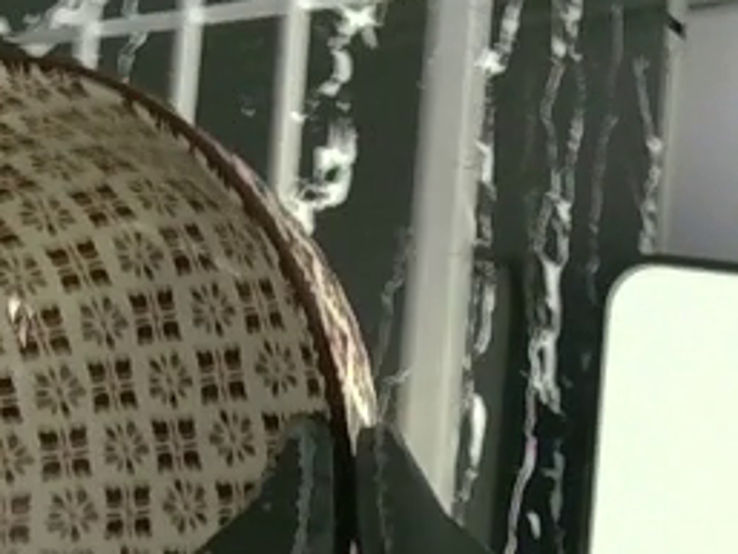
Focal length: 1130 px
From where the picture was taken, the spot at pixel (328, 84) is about 0.36 meters away.
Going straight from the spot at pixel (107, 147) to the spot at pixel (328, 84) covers 0.19 meters.
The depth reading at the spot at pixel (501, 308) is 0.44 meters.
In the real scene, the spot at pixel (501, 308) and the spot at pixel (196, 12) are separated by 0.19 meters, point to point.
